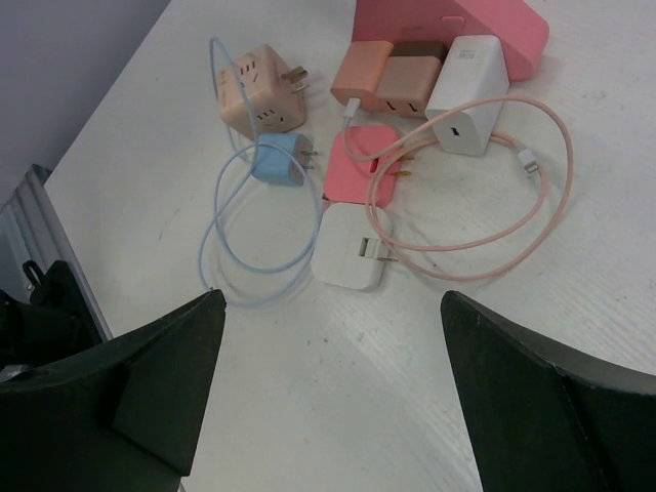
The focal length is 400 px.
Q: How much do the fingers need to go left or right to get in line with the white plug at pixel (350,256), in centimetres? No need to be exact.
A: right by 1 centimetre
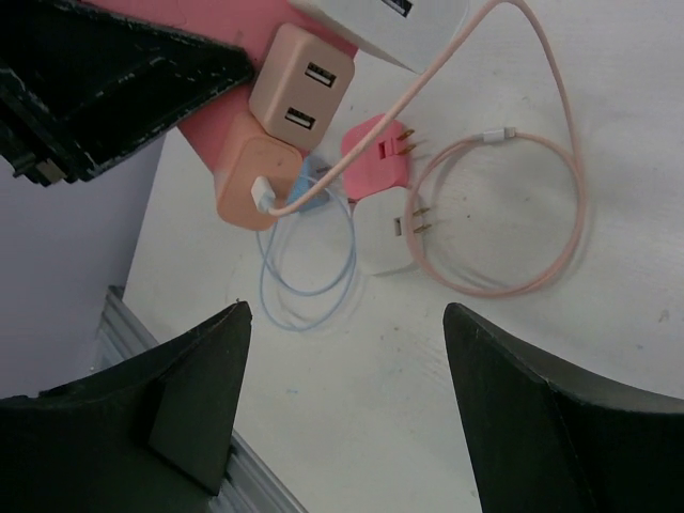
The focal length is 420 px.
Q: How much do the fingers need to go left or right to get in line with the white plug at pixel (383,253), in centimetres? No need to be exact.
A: right by 3 centimetres
